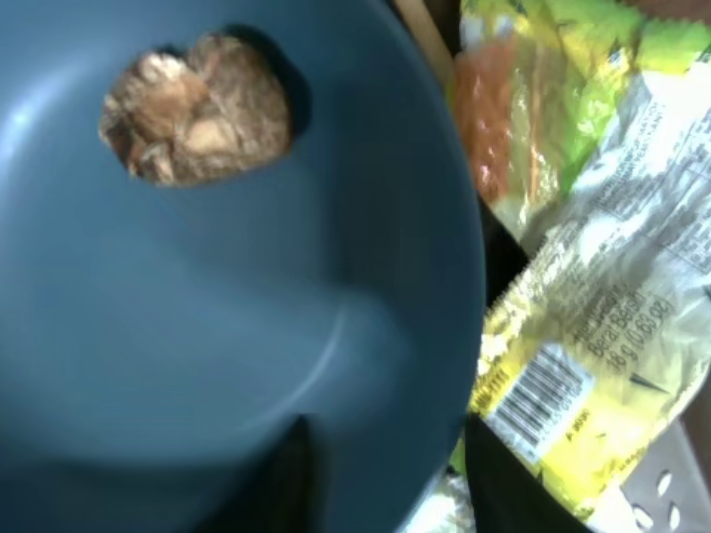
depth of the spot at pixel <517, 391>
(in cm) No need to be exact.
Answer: Depth: 13cm.
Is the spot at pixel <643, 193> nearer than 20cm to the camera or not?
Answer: yes
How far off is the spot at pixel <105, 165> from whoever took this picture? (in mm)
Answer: The spot at pixel <105, 165> sits about 171mm away.
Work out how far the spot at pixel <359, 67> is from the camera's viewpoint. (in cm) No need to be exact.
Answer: 12cm.
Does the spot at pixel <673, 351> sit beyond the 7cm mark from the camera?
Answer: yes
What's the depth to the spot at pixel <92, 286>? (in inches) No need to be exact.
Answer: 7in or so.
